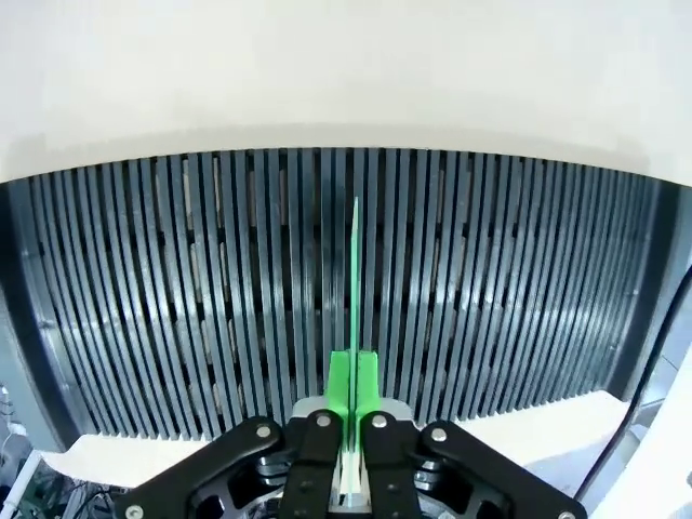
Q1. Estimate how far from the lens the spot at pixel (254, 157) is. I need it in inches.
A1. Close to 6.9 in.

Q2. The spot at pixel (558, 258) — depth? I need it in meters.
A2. Somewhere near 0.215 m.

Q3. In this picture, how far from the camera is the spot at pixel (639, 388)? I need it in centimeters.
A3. About 24.4 cm from the camera.

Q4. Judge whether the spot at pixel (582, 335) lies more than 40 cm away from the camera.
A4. No.

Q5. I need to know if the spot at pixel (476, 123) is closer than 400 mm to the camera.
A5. Yes.

